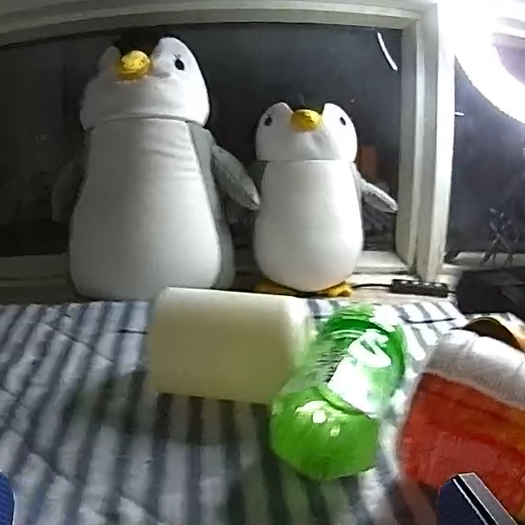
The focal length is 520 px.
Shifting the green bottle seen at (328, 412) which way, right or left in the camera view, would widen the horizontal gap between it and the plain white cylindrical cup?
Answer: Right
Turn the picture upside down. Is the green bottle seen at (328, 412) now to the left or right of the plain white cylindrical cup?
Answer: Left
